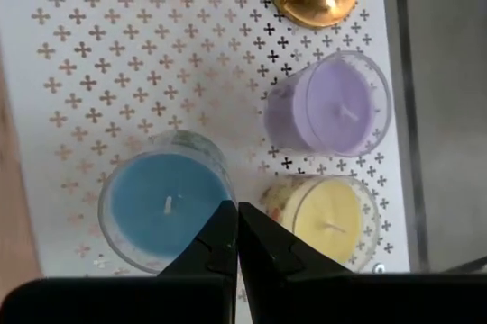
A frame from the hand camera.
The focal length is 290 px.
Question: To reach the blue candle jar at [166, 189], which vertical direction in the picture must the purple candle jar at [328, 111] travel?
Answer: down

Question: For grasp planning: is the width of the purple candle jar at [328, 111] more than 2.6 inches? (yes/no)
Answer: No.

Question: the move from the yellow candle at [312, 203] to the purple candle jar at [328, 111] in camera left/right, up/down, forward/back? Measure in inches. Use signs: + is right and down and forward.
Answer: 0.4, -1.8, 0.3

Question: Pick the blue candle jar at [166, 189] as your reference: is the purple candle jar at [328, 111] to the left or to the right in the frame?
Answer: right

